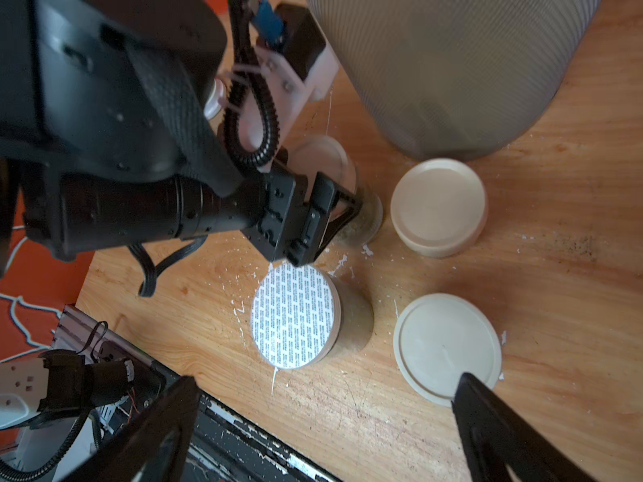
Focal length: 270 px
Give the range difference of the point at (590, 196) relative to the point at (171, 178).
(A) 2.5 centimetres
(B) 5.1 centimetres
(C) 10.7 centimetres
C

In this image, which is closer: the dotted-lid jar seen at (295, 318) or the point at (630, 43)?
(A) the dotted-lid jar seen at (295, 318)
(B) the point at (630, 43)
A

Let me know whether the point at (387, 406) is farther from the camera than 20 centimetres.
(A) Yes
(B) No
A

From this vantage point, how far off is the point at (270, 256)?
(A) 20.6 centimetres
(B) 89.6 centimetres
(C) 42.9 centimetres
A

